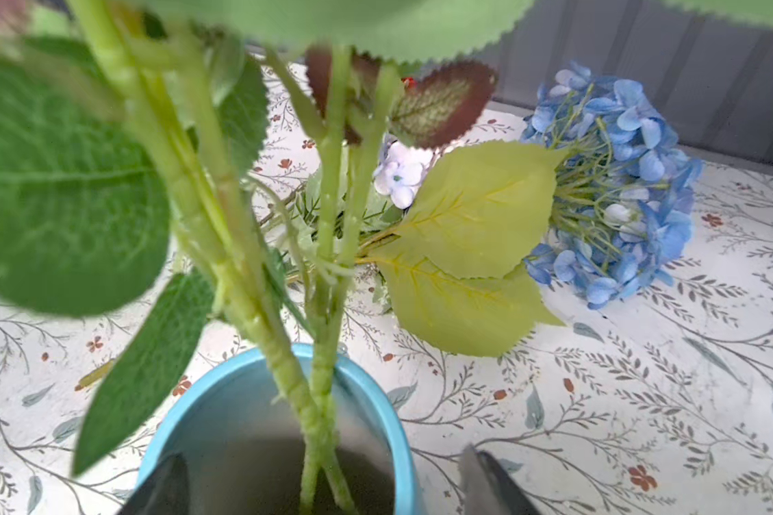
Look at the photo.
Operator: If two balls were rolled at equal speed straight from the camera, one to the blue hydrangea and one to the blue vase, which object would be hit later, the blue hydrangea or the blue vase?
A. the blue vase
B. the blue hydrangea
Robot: B
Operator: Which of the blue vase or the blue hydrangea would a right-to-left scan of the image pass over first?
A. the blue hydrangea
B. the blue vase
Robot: A
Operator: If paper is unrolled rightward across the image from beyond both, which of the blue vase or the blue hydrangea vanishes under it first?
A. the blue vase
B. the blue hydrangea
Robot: A
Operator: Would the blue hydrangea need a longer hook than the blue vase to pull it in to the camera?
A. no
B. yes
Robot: B
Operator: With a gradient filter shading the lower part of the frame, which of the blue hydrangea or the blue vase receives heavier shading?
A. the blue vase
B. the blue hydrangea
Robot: A
